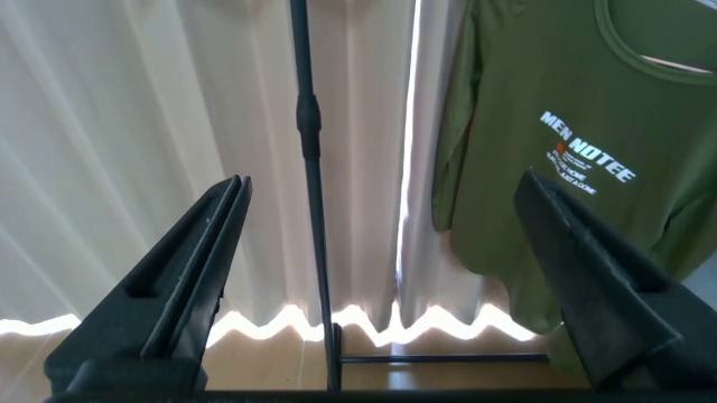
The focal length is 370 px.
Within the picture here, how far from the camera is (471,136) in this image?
67.6cm

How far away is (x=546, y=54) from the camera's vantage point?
0.508m

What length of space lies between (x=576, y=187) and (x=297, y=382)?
889 mm

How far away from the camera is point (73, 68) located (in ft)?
2.098

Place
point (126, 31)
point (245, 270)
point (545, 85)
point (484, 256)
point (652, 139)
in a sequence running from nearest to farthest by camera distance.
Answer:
point (652, 139)
point (545, 85)
point (126, 31)
point (484, 256)
point (245, 270)

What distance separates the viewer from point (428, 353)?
1.083 meters

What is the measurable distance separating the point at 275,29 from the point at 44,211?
2.407 ft

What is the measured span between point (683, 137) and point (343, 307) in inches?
36.32

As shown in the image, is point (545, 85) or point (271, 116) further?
point (271, 116)

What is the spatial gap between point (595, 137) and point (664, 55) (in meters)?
0.118

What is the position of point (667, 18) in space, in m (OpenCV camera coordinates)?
(0.345, -0.198, 0.393)

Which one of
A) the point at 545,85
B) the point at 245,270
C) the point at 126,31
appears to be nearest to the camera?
the point at 545,85

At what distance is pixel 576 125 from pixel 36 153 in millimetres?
1017

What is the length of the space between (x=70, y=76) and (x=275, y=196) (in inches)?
17.39

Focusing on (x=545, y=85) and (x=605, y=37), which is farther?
(x=545, y=85)

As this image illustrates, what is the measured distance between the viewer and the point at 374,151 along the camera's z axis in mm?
760

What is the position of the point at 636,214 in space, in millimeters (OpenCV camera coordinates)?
(371, 20, 465)

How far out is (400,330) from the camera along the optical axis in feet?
3.654

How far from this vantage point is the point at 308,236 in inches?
35.69

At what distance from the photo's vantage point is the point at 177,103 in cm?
69.4

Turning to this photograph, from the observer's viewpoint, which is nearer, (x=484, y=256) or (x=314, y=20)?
(x=314, y=20)

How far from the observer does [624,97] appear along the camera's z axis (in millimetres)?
443

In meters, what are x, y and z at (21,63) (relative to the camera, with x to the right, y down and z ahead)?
(-0.594, -0.245, 0.657)
